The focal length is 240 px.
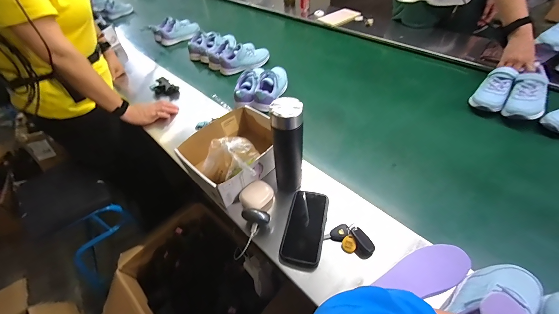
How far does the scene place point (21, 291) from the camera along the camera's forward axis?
906 mm

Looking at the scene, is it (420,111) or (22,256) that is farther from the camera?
(22,256)

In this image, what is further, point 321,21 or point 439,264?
point 321,21

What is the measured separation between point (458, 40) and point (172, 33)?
1.394 meters

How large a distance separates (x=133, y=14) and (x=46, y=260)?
1.470 m

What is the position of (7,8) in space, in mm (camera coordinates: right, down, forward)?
(-582, -319, 521)

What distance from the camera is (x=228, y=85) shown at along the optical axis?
100.1cm

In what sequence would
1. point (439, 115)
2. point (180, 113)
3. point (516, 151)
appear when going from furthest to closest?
point (180, 113) > point (439, 115) > point (516, 151)

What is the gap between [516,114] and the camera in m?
0.686

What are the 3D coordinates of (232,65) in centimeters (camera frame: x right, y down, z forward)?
(-19.3, -37.4, 99.4)

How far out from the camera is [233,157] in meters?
0.503

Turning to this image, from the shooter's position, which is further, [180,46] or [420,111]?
[180,46]

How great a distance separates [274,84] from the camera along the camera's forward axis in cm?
82.3

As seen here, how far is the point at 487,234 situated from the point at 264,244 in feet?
1.618

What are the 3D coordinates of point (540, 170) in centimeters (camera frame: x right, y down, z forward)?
(63.5, 3.3, 59.6)

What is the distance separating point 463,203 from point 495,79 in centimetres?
42.1

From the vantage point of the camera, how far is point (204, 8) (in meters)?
2.246

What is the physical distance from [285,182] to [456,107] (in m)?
0.613

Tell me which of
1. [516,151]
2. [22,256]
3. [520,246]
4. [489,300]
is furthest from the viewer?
[22,256]

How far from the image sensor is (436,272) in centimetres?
44.4

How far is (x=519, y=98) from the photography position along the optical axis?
2.284 ft

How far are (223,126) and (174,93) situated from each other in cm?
38.2

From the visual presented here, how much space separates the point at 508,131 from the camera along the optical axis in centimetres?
68.5
